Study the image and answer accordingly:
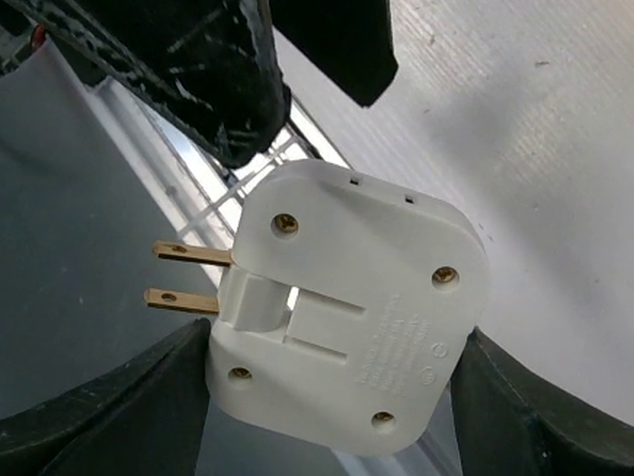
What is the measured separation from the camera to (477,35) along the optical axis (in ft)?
0.99

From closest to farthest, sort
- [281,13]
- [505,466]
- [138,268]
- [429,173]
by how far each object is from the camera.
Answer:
[505,466]
[281,13]
[429,173]
[138,268]

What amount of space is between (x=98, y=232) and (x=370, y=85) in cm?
25.4

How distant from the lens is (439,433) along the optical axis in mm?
286

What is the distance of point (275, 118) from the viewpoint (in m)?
0.08

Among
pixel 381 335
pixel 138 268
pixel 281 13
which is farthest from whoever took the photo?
pixel 138 268

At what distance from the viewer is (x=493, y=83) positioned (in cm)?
29.7

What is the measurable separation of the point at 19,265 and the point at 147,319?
0.321 ft

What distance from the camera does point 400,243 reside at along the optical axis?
120 millimetres

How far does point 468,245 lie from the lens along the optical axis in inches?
4.70

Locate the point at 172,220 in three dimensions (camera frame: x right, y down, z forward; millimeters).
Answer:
(-84, -10, 341)

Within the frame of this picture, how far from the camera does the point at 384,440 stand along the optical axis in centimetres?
13.7

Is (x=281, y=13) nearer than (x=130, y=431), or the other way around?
(x=130, y=431)

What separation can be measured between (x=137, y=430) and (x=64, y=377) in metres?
0.29

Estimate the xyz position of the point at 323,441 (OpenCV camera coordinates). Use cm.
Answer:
(0.2, 5.0, 13.9)

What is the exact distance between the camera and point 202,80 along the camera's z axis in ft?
0.27

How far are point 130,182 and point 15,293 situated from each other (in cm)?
10.4

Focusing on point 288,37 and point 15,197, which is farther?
point 15,197

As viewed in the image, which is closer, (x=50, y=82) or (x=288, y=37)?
(x=288, y=37)

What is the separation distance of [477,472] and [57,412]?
7.8 centimetres

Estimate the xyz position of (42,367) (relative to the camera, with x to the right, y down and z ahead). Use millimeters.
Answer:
(-168, 80, 357)

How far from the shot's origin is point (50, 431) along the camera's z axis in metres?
0.08

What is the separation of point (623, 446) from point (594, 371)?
0.23 metres
